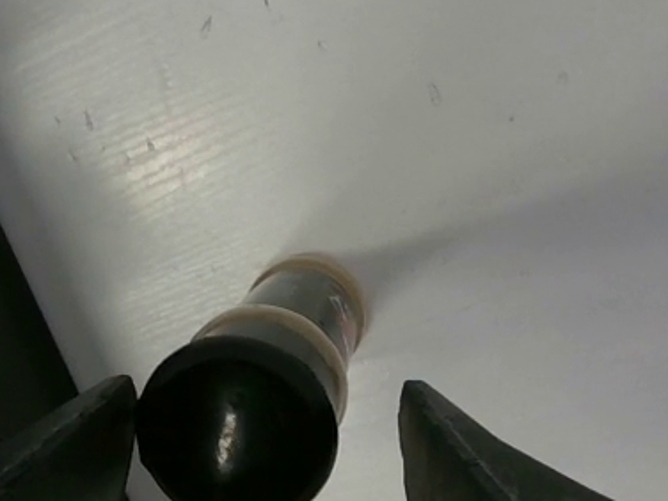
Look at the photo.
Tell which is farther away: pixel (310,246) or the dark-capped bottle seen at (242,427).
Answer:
pixel (310,246)
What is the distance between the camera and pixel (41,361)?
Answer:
~0.235 metres
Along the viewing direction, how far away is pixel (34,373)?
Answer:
~0.229 metres
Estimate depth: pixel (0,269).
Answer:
~0.234 metres
